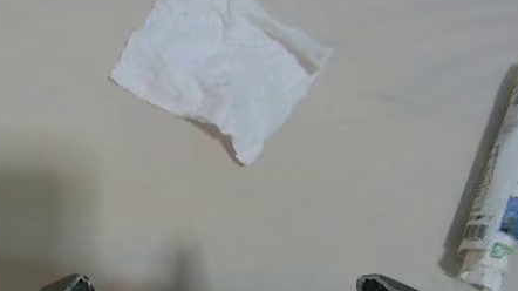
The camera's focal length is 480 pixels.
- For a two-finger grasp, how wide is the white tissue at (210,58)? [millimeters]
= 96
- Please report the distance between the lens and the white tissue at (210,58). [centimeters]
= 26.5
